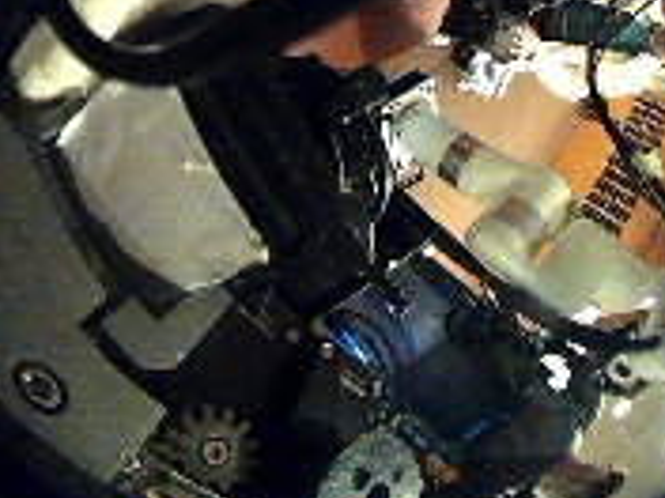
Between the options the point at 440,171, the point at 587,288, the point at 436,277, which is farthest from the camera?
the point at 436,277

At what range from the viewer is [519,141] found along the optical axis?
259.0 cm

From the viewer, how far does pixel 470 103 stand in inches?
66.77

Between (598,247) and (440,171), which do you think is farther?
(440,171)

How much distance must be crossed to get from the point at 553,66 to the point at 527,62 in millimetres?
104

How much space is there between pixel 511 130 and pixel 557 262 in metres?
2.698

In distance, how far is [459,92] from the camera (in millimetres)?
1545

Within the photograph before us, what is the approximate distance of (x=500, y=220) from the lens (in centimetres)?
34.8

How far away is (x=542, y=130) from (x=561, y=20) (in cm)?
283.4

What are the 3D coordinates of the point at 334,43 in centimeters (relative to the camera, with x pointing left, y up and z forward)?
(0.2, 22.7, 26.8)

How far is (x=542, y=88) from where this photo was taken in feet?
7.102

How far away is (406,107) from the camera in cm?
46.6

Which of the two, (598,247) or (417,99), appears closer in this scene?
(598,247)

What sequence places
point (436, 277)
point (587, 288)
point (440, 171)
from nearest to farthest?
point (587, 288), point (440, 171), point (436, 277)

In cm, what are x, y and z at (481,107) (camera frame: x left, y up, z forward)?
(-112.9, 94.2, 179.3)

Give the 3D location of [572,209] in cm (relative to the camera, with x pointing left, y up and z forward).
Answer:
(-32.8, 1.2, 33.9)

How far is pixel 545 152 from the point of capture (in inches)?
134.48

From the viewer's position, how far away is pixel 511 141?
249.3 centimetres

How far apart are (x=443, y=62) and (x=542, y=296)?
151.2cm

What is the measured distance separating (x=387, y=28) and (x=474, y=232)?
29.7 cm

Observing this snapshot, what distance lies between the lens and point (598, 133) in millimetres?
3545

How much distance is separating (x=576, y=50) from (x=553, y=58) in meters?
0.092
